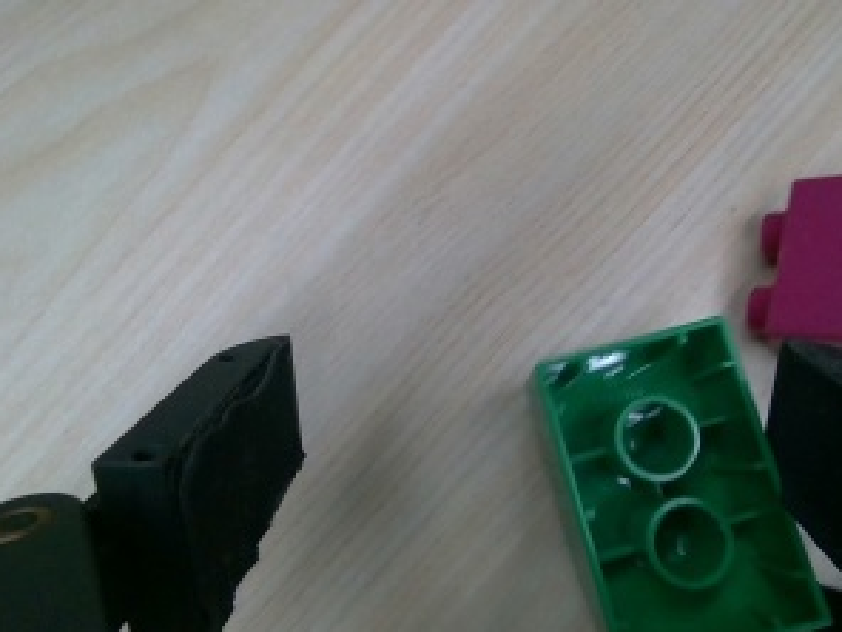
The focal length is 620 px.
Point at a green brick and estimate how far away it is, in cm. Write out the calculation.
Pixel: (706, 590)
Endpoints: (572, 531), (771, 464)
Apparent size = sqrt((771 - 572)^2 + (531 - 464)^2) = 210 px
Real size: about 3.1 cm
Depth = focal length * real size / apparent size = 620 * 3.1 / 210 = 9.2 cm
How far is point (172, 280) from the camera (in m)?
0.125
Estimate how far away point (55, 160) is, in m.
0.130
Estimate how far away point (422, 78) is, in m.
0.135
